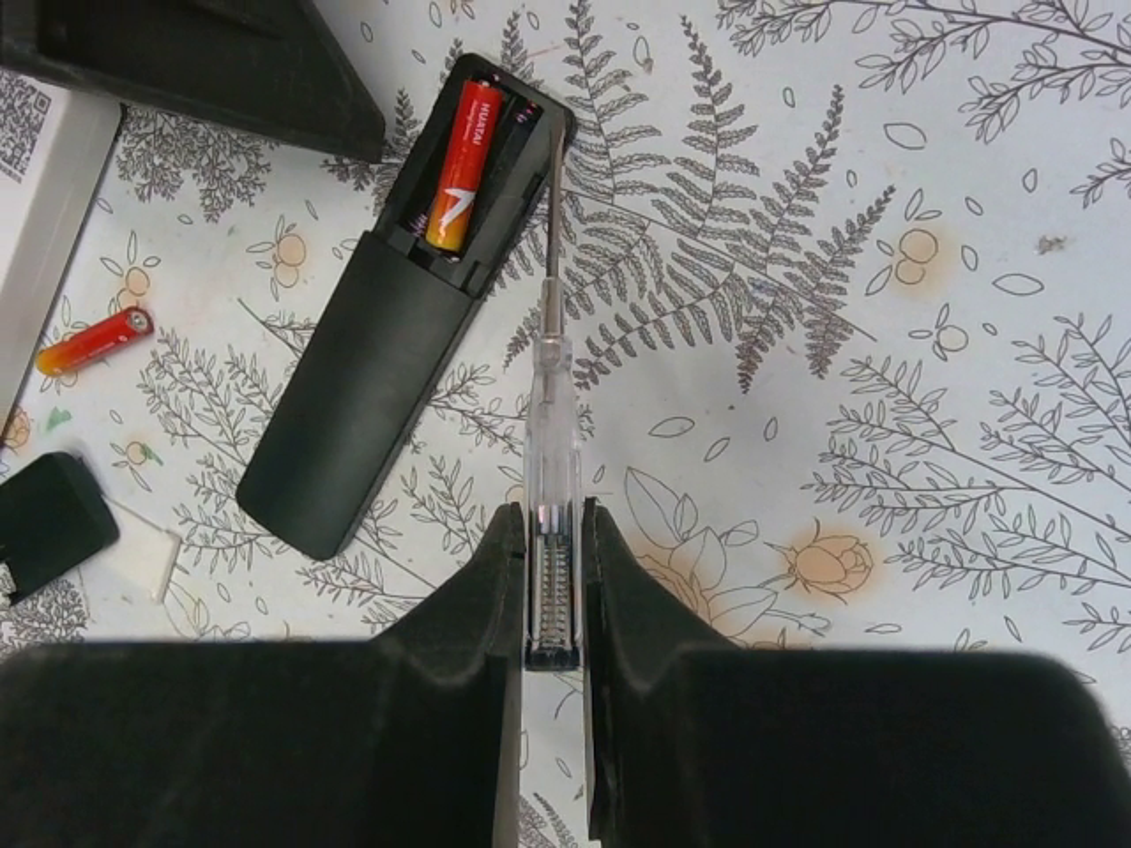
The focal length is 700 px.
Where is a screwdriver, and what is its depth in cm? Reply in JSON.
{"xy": [552, 423], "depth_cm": 14.5}
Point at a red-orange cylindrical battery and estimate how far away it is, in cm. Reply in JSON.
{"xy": [481, 101], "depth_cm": 18.0}
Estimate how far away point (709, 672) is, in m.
0.038
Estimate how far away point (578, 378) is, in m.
0.196
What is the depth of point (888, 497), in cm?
17.9
